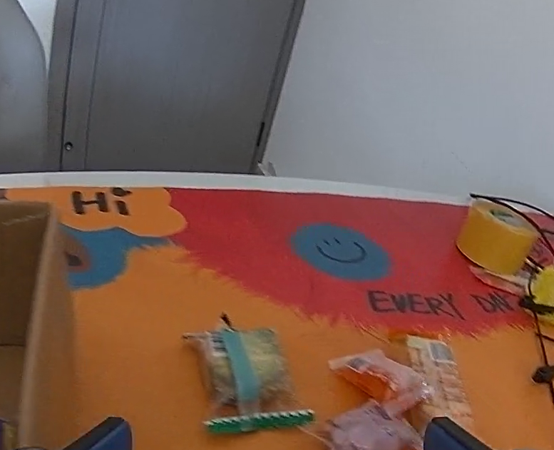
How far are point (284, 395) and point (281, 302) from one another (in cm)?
10.6

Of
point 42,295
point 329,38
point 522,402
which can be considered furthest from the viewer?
point 329,38

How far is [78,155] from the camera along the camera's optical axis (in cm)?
191.9

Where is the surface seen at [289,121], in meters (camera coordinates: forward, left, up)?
(1.989, -0.045, 0.393)

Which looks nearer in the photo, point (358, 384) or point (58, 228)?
point (58, 228)

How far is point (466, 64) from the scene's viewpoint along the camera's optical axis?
1.128 meters

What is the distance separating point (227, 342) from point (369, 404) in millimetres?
93

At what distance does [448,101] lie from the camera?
3.901 feet

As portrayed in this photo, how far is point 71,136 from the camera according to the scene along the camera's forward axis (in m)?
1.870

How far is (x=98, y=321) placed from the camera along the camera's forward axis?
13.04 inches

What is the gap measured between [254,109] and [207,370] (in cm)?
187.2

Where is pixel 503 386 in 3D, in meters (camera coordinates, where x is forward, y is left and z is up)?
(0.372, -0.177, -0.121)

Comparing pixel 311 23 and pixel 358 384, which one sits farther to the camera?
pixel 311 23

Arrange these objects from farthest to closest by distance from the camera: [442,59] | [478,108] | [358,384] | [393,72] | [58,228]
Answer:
[393,72] → [442,59] → [478,108] → [358,384] → [58,228]

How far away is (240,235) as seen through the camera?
0.466 meters

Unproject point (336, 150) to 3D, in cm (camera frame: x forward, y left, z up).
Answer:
(167.2, -18.6, 24.0)

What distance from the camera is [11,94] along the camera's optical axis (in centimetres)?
79.6

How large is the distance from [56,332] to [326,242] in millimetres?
312

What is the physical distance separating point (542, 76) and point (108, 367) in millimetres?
965

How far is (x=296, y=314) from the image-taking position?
0.389 metres

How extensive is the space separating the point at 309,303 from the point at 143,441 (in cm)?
18.3

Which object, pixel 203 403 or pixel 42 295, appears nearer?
pixel 42 295

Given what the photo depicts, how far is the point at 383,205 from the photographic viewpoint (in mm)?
599
